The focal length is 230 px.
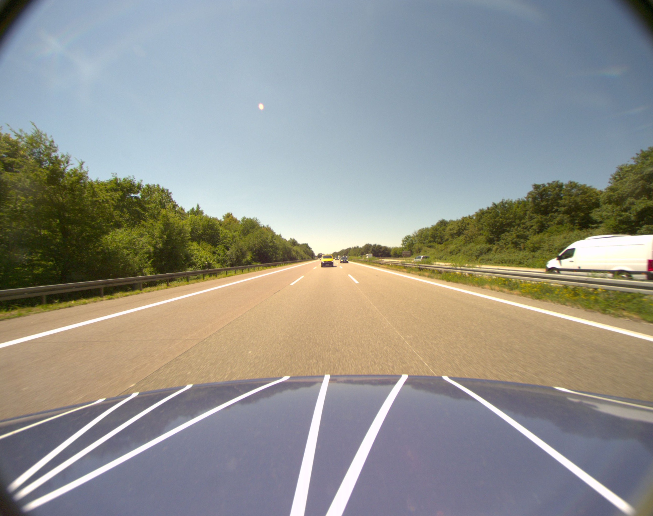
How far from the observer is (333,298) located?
29.5ft

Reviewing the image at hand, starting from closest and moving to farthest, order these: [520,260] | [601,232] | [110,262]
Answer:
[110,262]
[601,232]
[520,260]

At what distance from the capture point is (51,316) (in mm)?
7305

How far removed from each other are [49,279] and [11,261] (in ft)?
4.65

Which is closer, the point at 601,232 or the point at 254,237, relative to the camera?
the point at 601,232

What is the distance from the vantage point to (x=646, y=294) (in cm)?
563

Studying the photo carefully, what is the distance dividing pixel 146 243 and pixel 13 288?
323 inches

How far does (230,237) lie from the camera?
41.3 metres

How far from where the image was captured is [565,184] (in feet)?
124

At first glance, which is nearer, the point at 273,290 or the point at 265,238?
the point at 273,290

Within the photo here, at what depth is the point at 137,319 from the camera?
6.68 m

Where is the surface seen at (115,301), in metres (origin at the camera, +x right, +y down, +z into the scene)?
(-8.82, 1.71, 9.53)

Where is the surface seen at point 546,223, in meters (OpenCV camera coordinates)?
(35.43, -5.94, 37.22)

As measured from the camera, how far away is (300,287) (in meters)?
12.7

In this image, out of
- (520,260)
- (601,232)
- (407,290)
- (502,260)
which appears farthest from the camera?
(502,260)

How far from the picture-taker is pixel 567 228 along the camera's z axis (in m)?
34.0

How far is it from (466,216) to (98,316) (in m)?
78.1

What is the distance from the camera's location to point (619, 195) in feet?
84.7

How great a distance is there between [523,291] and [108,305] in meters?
15.8

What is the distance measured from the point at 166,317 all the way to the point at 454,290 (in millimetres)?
11061

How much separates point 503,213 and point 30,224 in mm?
59827

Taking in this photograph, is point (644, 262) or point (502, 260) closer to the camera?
point (644, 262)

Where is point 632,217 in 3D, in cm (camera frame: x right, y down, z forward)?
(3230, -455, 2428)
